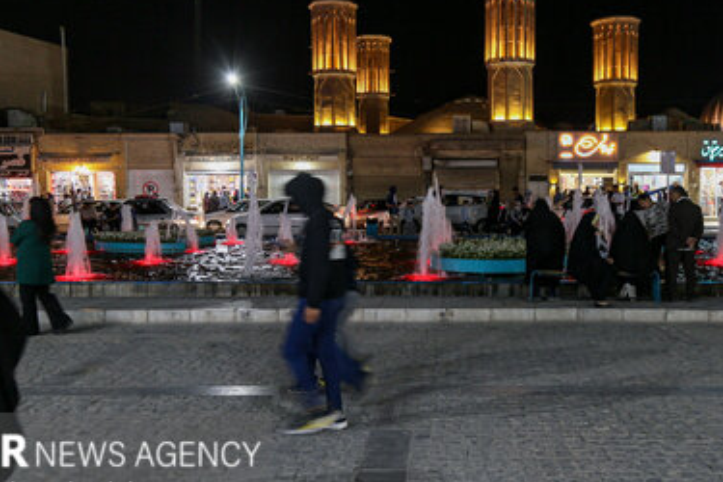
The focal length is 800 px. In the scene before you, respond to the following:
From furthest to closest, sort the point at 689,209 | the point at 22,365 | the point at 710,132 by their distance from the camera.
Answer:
the point at 710,132 > the point at 689,209 > the point at 22,365

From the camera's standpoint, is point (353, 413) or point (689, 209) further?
point (689, 209)

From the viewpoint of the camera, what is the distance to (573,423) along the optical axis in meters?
5.55

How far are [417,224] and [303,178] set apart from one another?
20.1 meters

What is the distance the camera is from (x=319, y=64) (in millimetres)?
44889

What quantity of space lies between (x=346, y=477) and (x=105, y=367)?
3.92 metres

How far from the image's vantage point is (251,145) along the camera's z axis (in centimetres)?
3765

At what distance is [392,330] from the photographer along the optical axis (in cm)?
963

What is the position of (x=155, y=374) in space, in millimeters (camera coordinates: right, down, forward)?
(-1846, 1209, 7441)

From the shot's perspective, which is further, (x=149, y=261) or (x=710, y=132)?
(x=710, y=132)

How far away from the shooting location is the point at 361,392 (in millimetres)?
6157

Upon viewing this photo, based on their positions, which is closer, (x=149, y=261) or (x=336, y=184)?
(x=149, y=261)

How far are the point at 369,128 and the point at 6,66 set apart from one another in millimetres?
21367

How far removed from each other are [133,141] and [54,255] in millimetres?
19317

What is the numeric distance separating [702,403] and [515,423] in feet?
5.16

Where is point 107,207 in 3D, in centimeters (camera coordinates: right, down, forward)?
(-882, -119, 2888)

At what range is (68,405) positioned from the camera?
6.36 meters

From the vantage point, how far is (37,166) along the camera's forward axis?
123 feet

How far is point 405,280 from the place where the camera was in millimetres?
13000

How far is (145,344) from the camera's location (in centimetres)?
902

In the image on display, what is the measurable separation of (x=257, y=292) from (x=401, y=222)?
14576mm

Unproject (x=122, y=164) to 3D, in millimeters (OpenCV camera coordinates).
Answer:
(-10722, -3453, 37298)

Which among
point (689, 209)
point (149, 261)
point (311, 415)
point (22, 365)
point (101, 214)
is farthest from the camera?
point (101, 214)
